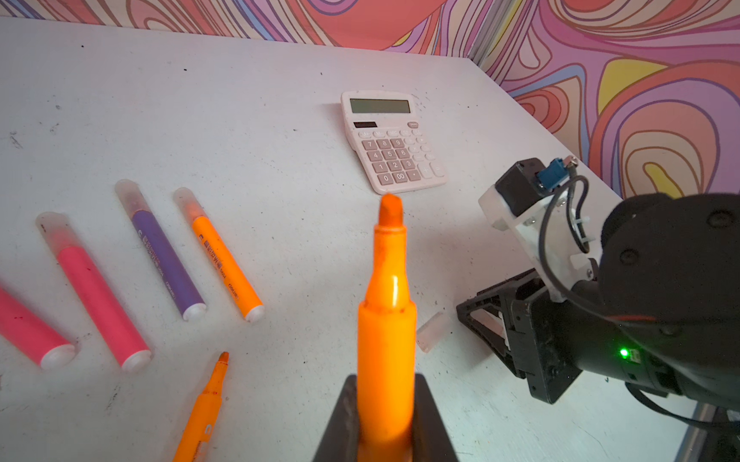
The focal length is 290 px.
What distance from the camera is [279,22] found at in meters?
0.513

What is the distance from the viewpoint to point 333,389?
0.710ft

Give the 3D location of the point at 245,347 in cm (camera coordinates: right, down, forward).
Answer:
(-9.1, 8.1, 21.7)

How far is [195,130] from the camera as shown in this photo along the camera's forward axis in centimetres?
32.6

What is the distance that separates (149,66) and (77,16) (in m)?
0.142

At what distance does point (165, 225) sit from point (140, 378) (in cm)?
11.7

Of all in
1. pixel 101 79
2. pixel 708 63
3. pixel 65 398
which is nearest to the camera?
pixel 65 398

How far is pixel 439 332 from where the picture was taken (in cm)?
26.6

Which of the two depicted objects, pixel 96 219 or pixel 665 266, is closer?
pixel 665 266

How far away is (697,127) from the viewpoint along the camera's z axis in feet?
1.551

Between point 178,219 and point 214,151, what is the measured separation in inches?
3.53

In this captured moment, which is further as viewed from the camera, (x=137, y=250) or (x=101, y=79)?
(x=101, y=79)

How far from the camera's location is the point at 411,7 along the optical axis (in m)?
0.605

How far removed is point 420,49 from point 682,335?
0.742 meters

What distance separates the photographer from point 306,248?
0.279 metres

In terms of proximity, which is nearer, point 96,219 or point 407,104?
point 96,219

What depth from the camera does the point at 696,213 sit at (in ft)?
0.329

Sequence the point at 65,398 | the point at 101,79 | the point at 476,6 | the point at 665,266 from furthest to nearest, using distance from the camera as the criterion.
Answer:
1. the point at 476,6
2. the point at 101,79
3. the point at 65,398
4. the point at 665,266

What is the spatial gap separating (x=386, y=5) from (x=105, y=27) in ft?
1.502

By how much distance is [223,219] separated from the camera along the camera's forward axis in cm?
27.3

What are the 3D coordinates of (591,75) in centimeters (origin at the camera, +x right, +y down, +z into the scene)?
(46.7, -30.5, 58.4)

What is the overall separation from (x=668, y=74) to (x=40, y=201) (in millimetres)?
865

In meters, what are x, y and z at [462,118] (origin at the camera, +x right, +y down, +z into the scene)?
(0.173, -0.196, 0.530)
